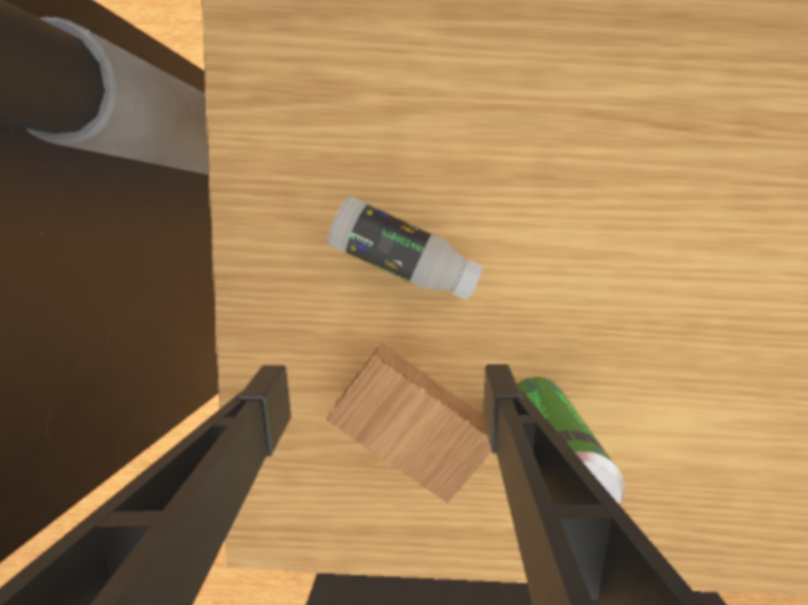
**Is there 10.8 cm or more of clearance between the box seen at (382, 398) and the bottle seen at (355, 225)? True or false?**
False

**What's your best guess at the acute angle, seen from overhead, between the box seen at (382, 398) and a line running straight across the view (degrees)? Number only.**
36

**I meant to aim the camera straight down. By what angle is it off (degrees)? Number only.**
12

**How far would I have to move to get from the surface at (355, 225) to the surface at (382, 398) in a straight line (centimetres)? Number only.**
13.7

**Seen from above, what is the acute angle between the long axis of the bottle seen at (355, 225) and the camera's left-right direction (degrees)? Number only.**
24

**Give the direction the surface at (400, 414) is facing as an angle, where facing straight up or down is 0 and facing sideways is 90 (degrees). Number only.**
0

